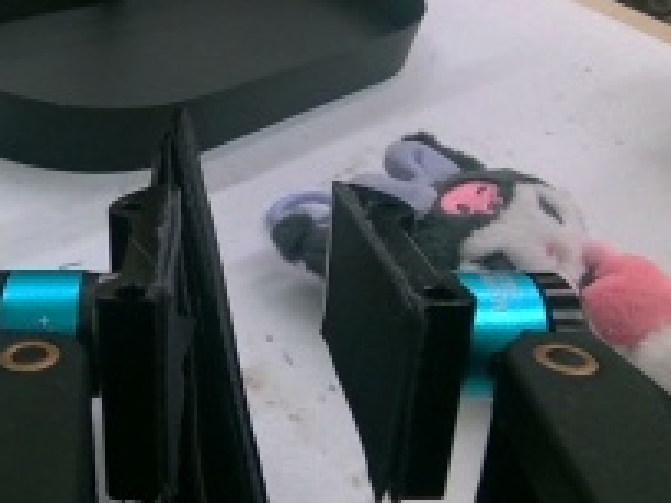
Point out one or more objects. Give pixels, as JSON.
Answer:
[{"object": "black folded cover", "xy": [212, 402]}]

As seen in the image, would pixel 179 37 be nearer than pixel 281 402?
No

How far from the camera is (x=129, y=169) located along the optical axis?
10.79 inches

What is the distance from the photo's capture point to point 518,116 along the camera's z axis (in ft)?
1.340

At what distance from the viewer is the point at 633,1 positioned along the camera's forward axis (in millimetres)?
2759

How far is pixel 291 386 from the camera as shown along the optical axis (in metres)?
0.222

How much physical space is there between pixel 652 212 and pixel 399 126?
0.123 meters

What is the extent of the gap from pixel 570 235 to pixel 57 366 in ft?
0.636

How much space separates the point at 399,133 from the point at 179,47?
12.2 cm

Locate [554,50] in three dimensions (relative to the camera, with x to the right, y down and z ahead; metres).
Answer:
(0.138, -0.131, 0.499)

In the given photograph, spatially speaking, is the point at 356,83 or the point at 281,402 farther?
the point at 356,83

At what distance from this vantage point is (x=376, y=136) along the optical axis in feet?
1.153

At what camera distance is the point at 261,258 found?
10.28 inches

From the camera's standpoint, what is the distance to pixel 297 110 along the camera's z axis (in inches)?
13.43

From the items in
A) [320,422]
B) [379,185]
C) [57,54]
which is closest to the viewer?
[320,422]

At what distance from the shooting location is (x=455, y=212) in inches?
9.23

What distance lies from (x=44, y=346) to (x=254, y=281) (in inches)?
7.06

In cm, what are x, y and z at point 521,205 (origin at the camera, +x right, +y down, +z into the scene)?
(5.5, -1.4, 23.3)
